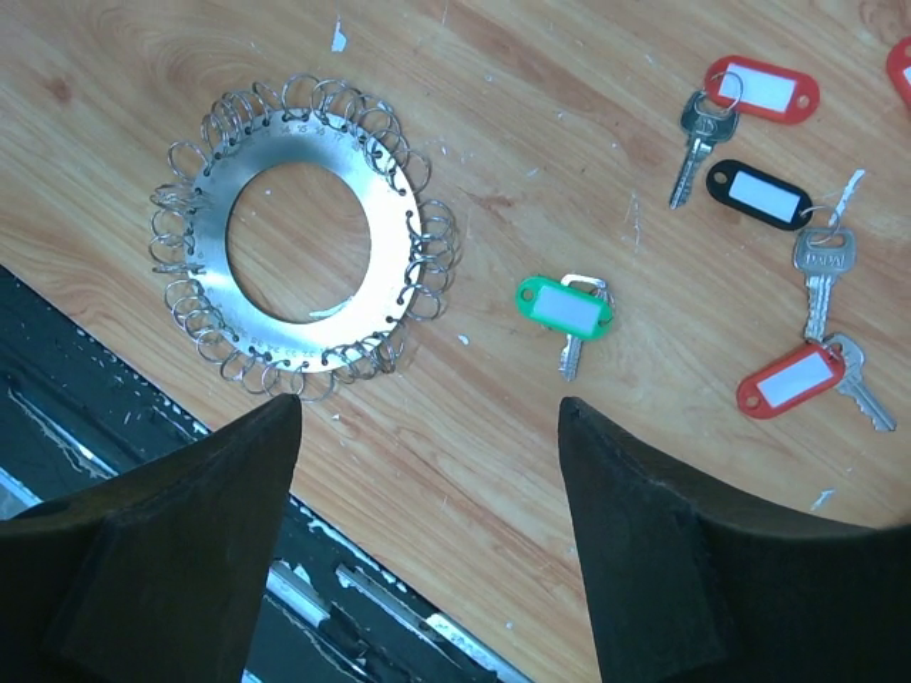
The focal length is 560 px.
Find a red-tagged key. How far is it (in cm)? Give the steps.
Location: (807, 370)
Edges: (779, 360), (801, 402)
Apparent size = sqrt((801 - 779)**2 + (402 - 360)**2) = 47 px
Physical size ~ 2.2 cm
Distance = focal length * physical size / apparent size = 560 * 2.2 / 47 = 26.2 cm
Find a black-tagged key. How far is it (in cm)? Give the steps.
Location: (760, 195)
Edges: (709, 173), (810, 217)
Apparent size = sqrt((810 - 709)**2 + (217 - 173)**2) = 110 px
Physical size ~ 4.8 cm
Distance = focal length * physical size / apparent size = 560 * 4.8 / 110 = 24.4 cm
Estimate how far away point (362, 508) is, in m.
0.318
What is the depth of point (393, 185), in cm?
27.9
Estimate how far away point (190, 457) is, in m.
0.099
